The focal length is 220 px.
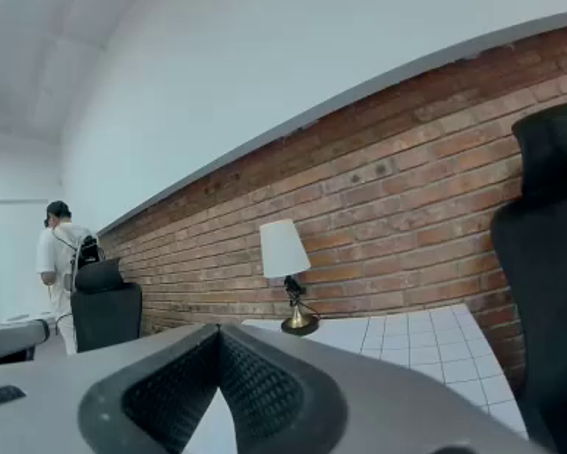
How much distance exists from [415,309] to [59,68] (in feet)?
10.727

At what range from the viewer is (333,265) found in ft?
2.632

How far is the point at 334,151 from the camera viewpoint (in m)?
0.768

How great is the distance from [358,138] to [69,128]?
3.238 metres

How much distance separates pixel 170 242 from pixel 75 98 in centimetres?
248.8

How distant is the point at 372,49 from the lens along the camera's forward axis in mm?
545

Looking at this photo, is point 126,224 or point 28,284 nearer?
point 126,224

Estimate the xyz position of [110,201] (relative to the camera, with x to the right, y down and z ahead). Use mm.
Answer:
(-1233, -186, 1270)

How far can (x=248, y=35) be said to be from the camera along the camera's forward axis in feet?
2.295

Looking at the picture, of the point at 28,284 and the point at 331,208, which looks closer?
the point at 331,208

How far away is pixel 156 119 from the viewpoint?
0.969 m

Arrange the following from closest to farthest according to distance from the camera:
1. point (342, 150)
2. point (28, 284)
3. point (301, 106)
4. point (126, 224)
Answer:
point (301, 106), point (342, 150), point (126, 224), point (28, 284)

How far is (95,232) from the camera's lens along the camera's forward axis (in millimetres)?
1465

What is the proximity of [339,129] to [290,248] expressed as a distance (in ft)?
1.438

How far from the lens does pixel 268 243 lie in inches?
28.67

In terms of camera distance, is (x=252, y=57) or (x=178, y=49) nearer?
(x=252, y=57)

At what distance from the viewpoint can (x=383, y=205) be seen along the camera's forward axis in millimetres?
720

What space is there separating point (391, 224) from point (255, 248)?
0.518 m

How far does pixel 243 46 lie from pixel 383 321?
1.085m

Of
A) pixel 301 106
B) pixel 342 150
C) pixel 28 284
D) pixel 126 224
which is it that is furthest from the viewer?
pixel 28 284

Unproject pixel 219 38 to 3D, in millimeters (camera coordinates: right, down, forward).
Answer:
(-227, -823, 756)

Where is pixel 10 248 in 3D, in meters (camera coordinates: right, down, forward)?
(-3.295, 0.317, 1.416)

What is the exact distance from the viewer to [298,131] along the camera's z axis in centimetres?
81.4
